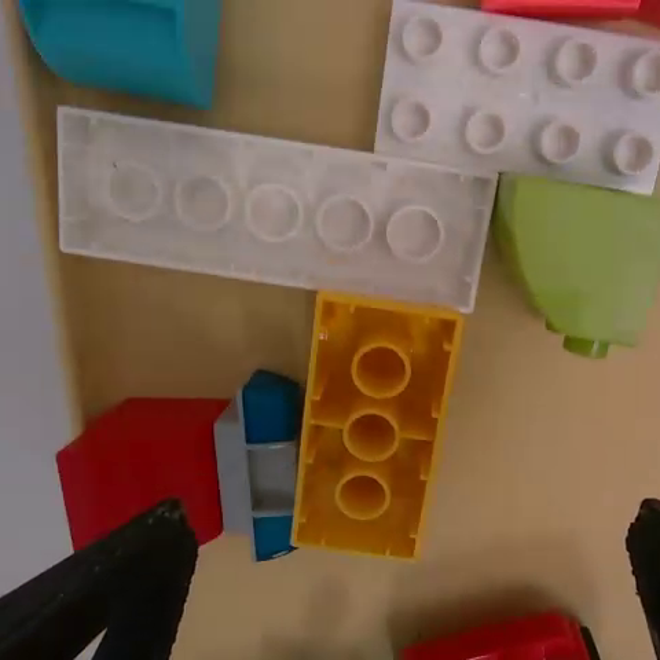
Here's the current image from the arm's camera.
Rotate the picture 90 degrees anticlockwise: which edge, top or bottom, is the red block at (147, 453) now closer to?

bottom

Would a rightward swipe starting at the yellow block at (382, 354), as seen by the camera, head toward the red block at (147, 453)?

no

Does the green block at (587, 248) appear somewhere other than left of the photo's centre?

yes

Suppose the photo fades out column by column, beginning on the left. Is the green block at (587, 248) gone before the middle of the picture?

no

